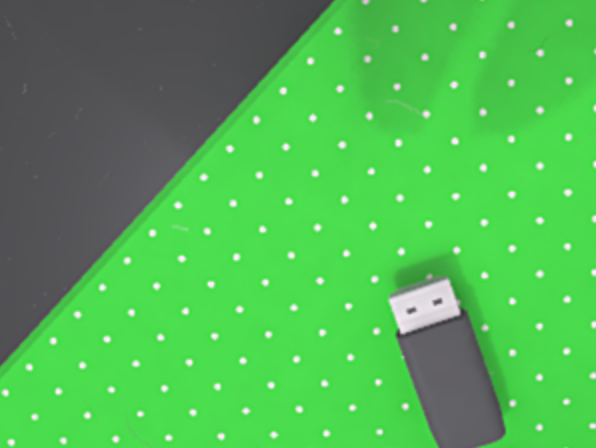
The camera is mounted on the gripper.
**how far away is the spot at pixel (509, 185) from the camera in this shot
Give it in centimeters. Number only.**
17.8

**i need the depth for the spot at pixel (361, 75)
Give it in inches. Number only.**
6.9

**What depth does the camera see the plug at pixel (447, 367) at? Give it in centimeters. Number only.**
18.2

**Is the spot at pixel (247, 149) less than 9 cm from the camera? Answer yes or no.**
No.

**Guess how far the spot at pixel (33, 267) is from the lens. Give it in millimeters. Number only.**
958

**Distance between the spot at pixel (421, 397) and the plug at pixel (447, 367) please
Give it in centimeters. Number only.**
1.0

